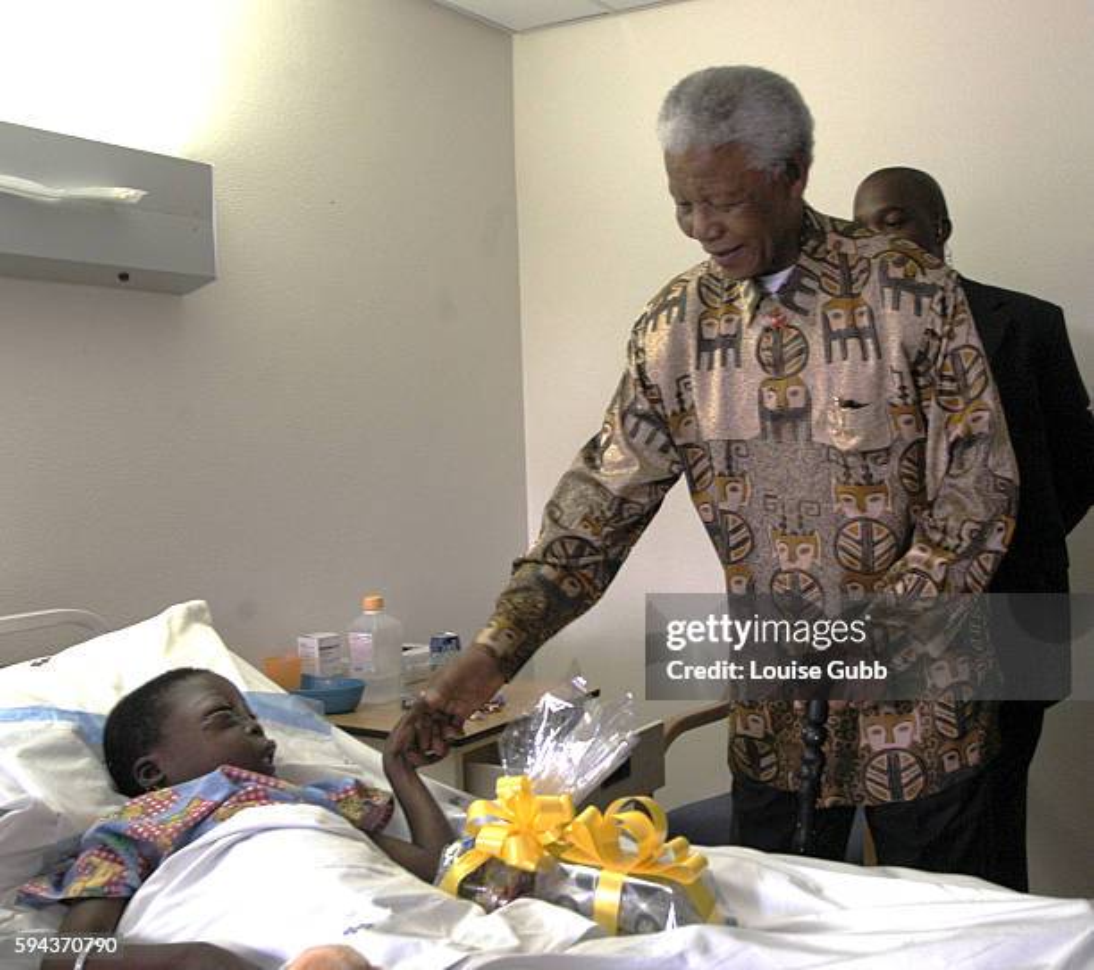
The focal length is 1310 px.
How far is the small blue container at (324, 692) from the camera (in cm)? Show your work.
Opposite edges: (294, 691), (363, 692)
True span ≈ 16.1 cm
Apparent span = sqrt((363 - 294)^2 + (692 - 691)^2) = 69 px
Depth = focal length * true span / apparent span = 1310 * 16.1 / 69 = 305.7 cm
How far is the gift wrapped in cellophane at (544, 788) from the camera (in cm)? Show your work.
Opposite edges: (435, 880), (711, 880)
True span ≈ 31.0 cm
Apparent span = 711 - 435 = 276 px
Depth = focal length * true span / apparent span = 1310 * 31.0 / 276 = 147.1 cm
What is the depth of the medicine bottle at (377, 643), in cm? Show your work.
Opposite edges: (373, 594), (373, 705)
True span ≈ 27.7 cm
Apparent span = 705 - 594 = 111 px
Depth = focal length * true span / apparent span = 1310 * 27.7 / 111 = 326.9 cm
